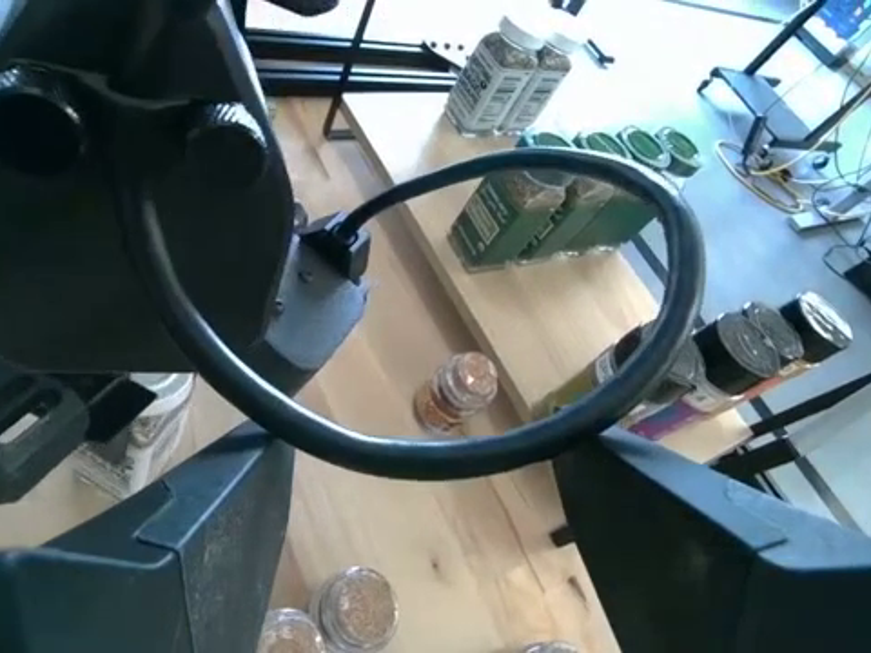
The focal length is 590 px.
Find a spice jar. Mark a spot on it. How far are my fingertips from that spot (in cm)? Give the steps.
Where the fingertips would meet: pixel (426, 428), depth: about 10.9 cm
Spice jar: pixel (458, 392), depth: about 37.4 cm
Forward = object depth - fingertip depth = 37.4 - 10.9 = 26.5 cm
Right of the fingertips: about 4.6 cm
Down from the fingertips: about 2.2 cm
Total distance = sqrt(forward^2 + right^2 + down^2) = sqrt(26.5^2 + 4.6^2 + 2.2^2) = 27.0 cm
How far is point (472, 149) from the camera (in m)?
0.537
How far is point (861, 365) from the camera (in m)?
2.215
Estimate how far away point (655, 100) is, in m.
2.859
